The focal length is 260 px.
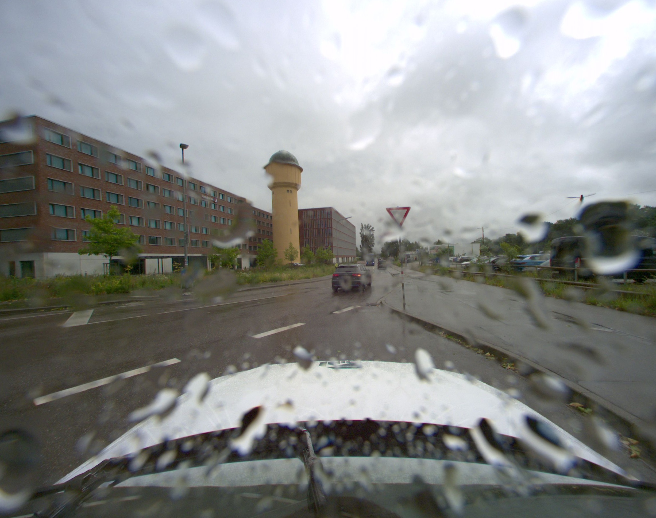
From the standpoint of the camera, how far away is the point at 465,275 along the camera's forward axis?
1863 centimetres

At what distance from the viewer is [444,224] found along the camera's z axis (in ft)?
27.4

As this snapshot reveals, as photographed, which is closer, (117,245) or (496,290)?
(496,290)

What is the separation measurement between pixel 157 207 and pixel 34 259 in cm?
1833

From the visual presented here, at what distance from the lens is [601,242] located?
39.6ft

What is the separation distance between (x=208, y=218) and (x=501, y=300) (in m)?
63.1

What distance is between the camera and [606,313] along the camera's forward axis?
551 cm

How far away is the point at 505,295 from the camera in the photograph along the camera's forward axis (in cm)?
897

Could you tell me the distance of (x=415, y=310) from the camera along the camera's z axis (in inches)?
273

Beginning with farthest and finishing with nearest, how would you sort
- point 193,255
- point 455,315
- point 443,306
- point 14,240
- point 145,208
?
1. point 193,255
2. point 145,208
3. point 14,240
4. point 443,306
5. point 455,315

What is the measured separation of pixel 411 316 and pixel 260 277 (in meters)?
15.2

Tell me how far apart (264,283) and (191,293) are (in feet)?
21.0

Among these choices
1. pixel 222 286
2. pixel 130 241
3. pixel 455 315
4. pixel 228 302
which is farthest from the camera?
pixel 130 241

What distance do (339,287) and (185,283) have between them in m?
9.83

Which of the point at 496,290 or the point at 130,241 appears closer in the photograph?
the point at 496,290

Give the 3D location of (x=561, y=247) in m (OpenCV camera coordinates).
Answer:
(12.24, -0.60, 13.19)

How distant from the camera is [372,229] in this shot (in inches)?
351

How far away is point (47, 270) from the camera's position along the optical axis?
3262 cm

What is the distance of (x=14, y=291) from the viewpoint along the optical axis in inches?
523

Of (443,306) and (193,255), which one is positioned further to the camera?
(193,255)

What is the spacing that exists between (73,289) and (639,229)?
149ft

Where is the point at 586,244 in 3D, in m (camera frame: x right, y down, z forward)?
(12.62, -0.72, 12.26)

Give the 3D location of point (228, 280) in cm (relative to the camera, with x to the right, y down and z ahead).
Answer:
(-706, 154, 1859)
